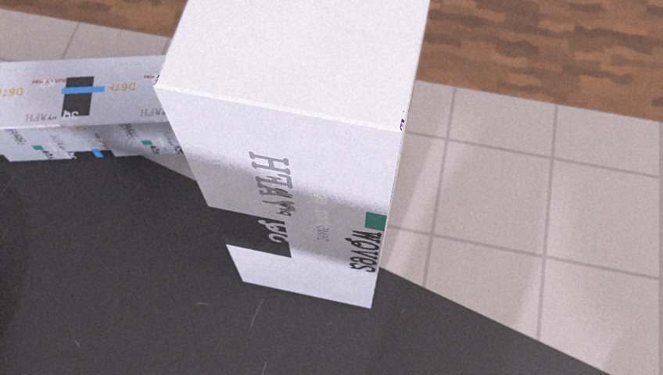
(1) is the box at (296, 130) behind the point at (224, 251) depth-wise
Answer yes or no.
Solution: No.
(2) What depth would a depth sensor at the camera report for the point at (381, 112), in mm? Roughly is fine.
Solution: 159
(3) What's the distance to the point at (331, 112) from the camera position, in mm? Roughly is fine.
Solution: 159
(4) What's the z-distance of the point at (473, 255) from the camera, in mm? Roughly is fine.
Solution: 323
(5) What's the camera's distance to the point at (345, 43), in mm? Roughly is fine.
Solution: 168
(6) What depth does the camera see the point at (202, 19) at, in mm? Roughly is fine.
Solution: 172
(7) How far does the camera sit from the point at (550, 296), in mm? Roughly is fine.
Solution: 314
